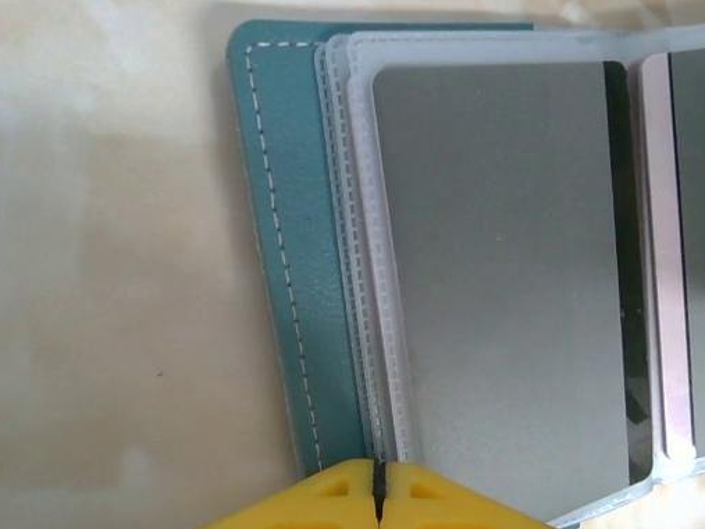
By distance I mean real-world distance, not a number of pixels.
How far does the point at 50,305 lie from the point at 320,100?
0.050 m

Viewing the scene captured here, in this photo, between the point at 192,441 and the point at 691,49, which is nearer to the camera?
the point at 192,441

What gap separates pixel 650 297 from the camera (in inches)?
4.25

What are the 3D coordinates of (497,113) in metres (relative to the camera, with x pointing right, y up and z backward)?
(0.025, 0.026, -0.093)

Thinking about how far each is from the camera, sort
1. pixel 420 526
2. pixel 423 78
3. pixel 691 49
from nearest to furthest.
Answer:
pixel 420 526 < pixel 423 78 < pixel 691 49

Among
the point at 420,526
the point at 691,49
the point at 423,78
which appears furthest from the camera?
the point at 691,49

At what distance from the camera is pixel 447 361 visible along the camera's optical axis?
0.092 m

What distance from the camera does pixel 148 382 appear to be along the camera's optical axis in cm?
8.5

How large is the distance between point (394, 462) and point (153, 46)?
7.5 cm

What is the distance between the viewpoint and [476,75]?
3.60 inches

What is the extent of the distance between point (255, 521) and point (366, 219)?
0.151 ft

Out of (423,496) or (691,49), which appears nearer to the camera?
(423,496)

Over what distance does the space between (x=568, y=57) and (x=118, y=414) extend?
0.097 meters

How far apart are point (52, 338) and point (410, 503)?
5.7 cm

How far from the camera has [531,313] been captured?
0.097 meters

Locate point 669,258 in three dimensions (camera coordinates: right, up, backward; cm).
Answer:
(6.5, 0.1, -10.8)

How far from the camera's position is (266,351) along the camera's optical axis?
0.092 metres

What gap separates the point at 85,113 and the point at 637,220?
9.9 centimetres

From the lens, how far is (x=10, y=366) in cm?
7.9

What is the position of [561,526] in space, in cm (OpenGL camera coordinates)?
(4.1, -5.2, -10.3)

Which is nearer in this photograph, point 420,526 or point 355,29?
point 420,526

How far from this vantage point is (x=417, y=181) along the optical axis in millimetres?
88

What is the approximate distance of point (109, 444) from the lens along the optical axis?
0.083 meters
